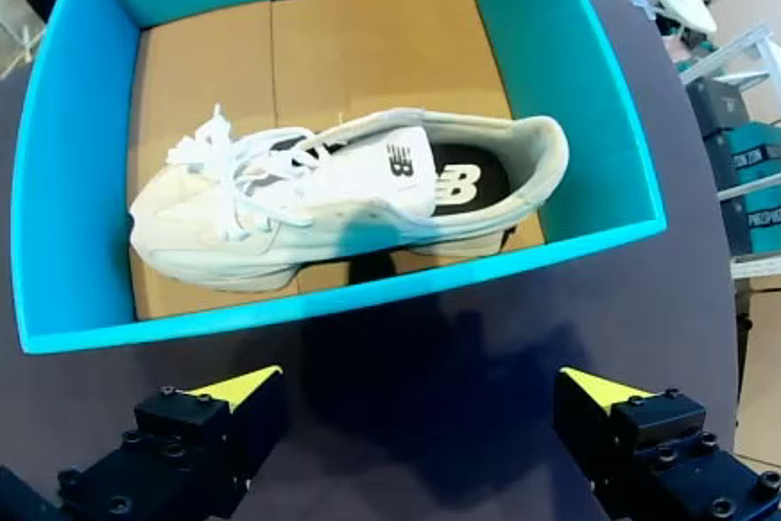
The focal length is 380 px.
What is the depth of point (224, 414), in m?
0.071
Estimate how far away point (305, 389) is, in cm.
26.6
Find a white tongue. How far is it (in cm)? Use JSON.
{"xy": [387, 165], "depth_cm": 19.4}
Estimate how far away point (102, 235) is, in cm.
20.4
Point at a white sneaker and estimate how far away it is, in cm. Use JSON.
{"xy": [251, 208], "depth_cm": 18.2}
